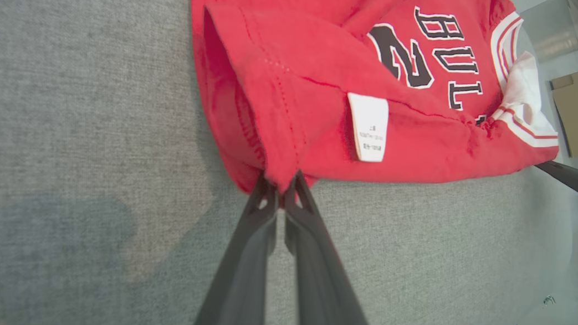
Prompt: camera to the spot at x=390, y=61 distance pls
No need to be exact.
Response: approx. 191 mm

Prompt: Which one is closer up, the spot at x=220, y=194 or the spot at x=85, y=276?
Response: the spot at x=85, y=276

Prompt: What's the camera depth reading for the spot at x=65, y=146? No need to be exact.
Response: approx. 92 mm

Prompt: Need depth of the spot at x=193, y=78 from the camera. No need to be exact.
Response: approx. 120 mm

